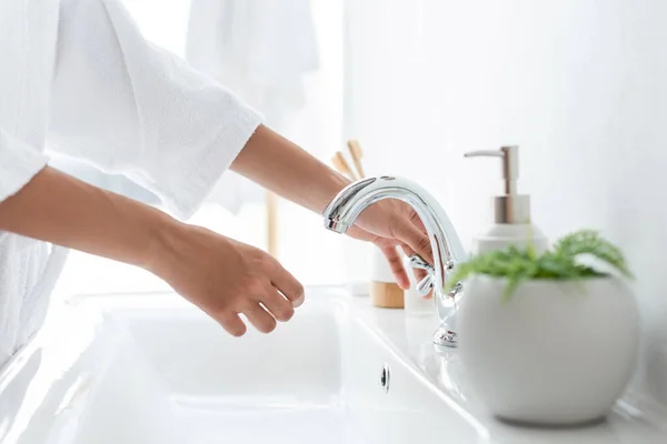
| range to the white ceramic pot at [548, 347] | 93.4 cm |
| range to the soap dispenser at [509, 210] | 113.2 cm |
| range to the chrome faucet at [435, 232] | 119.9 cm |
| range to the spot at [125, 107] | 144.0 cm |
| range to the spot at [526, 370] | 94.5 cm |
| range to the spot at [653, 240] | 103.7 cm |
